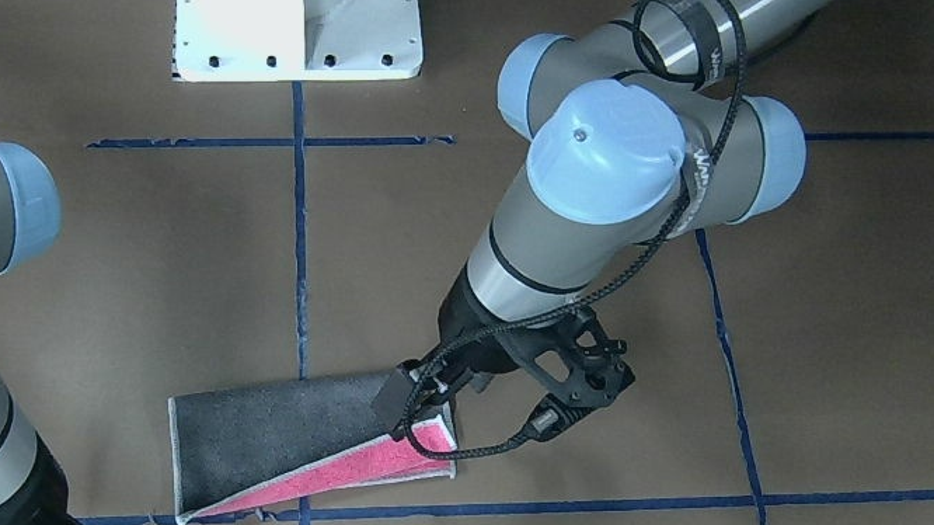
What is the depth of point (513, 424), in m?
0.880
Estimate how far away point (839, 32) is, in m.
1.088
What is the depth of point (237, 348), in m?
0.898
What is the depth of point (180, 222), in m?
0.952
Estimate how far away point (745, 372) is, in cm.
91.0
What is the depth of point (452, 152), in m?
1.000
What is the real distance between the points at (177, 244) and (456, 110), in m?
0.328
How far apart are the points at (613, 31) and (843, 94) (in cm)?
51.8
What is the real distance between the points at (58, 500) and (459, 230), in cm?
52.7
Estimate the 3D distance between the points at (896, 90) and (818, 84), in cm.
8.9
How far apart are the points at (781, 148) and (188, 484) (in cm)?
52.3
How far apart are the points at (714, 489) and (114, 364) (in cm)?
55.2
